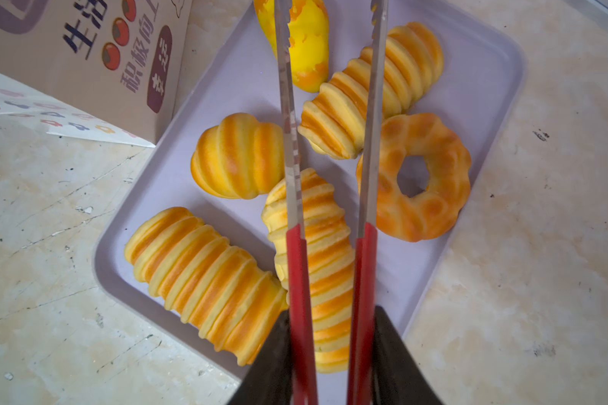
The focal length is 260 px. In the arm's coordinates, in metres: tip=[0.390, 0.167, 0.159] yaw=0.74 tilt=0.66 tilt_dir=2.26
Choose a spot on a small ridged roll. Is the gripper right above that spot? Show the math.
Small ridged roll: pixel (238, 168)
Going straight down, the gripper lands at: (323, 283)
Offset right in the image ~ -0.066 m
Offset up in the image ~ 0.079 m
Image right, in the arm's axes = (cos(yaw), sin(yaw)) = (cos(0.74), sin(0.74)) = (0.738, 0.674)
Image up, in the arm's axes = (-sin(yaw), cos(yaw)) = (-0.674, 0.738)
Move = offset right * image right + offset up * image up = -0.066 * (0.738, 0.674) + 0.079 * (-0.674, 0.738) = (-0.102, 0.014) m
New position = tip + move = (0.390, 0.167) + (-0.102, 0.014) = (0.288, 0.181) m
Distance to move = sqrt((-0.102)**2 + 0.014**2) = 0.103 m
Lined up (within 0.02 m)? 0.103 >= 0.02, so no
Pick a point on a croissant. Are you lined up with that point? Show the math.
Croissant: pixel (210, 281)
Going straight down, the gripper lands at: (323, 283)
Offset right in the image ~ -0.084 m
Offset up in the image ~ 0.001 m
Image right, in the arm's axes = (cos(yaw), sin(yaw)) = (cos(0.74), sin(0.74)) = (0.738, 0.674)
Image up, in the arm's axes = (-sin(yaw), cos(yaw)) = (-0.674, 0.738)
Move = offset right * image right + offset up * image up = -0.084 * (0.738, 0.674) + 0.001 * (-0.674, 0.738) = (-0.063, -0.056) m
New position = tip + move = (0.390, 0.167) + (-0.063, -0.056) = (0.327, 0.111) m
Distance to move = sqrt((-0.063)**2 + (-0.056)**2) = 0.084 m
Lined up (within 0.02 m)? 0.084 >= 0.02, so no
